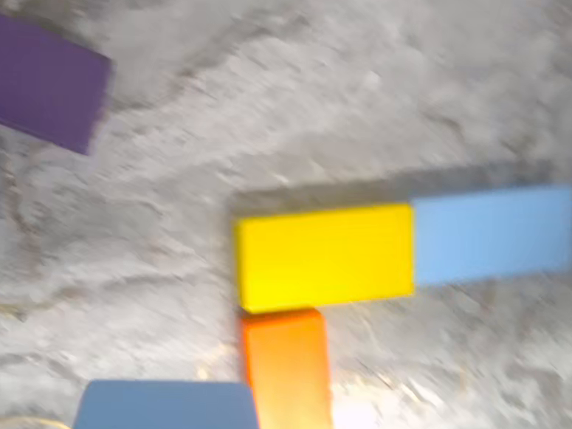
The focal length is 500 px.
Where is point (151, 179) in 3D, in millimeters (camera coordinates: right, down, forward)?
(-48, -11, 170)

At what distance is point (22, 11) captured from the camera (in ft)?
0.507

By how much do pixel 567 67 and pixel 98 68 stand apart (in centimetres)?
16.9

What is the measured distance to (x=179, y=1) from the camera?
170 millimetres

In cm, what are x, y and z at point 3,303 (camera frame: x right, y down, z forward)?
(-9.9, 2.8, 15.5)

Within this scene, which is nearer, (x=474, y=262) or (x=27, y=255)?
(x=27, y=255)

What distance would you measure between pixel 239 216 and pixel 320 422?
75 millimetres

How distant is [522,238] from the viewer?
19.6cm

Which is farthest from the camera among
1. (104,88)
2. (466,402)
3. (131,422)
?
(466,402)

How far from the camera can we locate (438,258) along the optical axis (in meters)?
0.187

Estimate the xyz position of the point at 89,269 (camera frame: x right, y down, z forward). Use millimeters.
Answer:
(-69, 18, 164)

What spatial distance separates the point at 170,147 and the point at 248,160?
0.091 feet

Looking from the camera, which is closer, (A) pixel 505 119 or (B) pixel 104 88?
(B) pixel 104 88

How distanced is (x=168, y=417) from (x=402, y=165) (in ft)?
0.472

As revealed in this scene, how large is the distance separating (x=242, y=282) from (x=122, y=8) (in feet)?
0.308

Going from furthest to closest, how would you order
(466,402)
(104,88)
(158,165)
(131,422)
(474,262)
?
(466,402) > (474,262) > (158,165) > (104,88) > (131,422)

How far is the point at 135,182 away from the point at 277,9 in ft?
0.238

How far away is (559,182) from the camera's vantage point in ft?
0.714

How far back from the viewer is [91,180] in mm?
163

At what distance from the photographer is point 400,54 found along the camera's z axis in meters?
0.195

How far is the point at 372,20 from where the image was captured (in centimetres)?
19.2

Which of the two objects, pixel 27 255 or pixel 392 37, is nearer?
pixel 27 255

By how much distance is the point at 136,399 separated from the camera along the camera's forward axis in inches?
3.08
